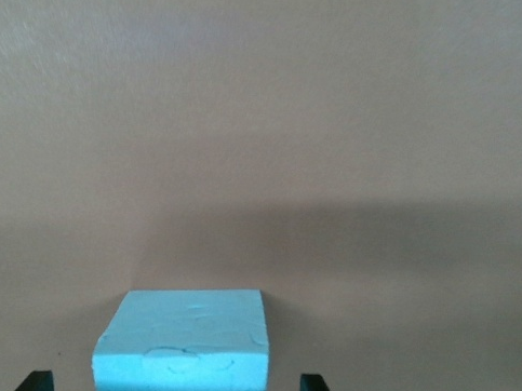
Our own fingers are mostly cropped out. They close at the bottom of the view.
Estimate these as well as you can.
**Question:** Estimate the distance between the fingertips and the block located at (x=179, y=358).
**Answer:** Approximately 1.4 inches.

